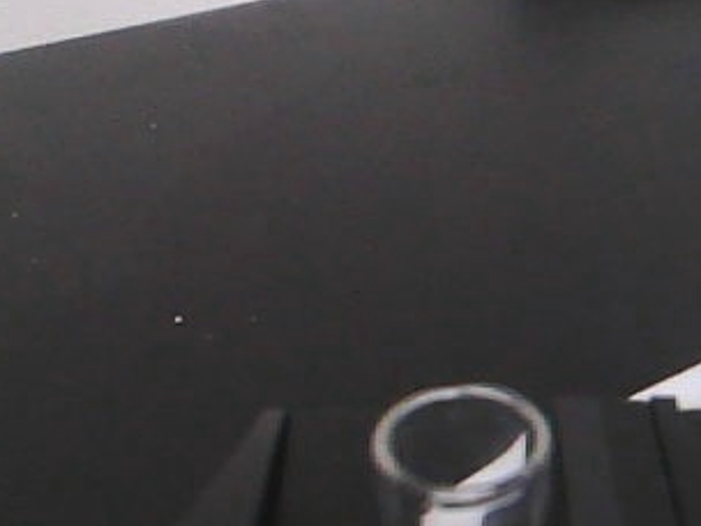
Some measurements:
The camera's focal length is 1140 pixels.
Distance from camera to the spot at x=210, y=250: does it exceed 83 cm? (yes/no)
No
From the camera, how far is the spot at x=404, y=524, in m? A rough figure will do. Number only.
0.10
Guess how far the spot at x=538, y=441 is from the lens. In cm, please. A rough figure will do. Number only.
10
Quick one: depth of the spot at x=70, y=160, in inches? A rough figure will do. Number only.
19
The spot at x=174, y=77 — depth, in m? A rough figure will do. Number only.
0.56
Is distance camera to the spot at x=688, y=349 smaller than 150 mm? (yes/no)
No
